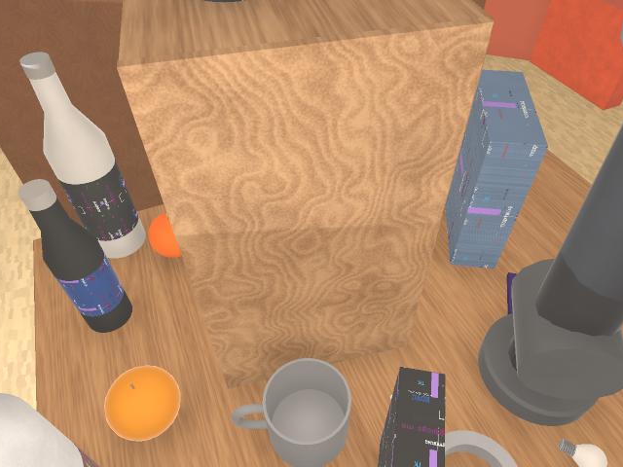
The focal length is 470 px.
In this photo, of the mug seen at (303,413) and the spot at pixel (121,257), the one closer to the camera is the mug seen at (303,413).
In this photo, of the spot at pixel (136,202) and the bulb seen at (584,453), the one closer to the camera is the bulb seen at (584,453).
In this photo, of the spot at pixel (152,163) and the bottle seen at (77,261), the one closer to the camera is the spot at pixel (152,163).
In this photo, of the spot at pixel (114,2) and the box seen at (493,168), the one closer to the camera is the box seen at (493,168).
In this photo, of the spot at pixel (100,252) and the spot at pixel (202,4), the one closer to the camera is the spot at pixel (202,4).
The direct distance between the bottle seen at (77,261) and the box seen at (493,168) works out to 19.5 inches.
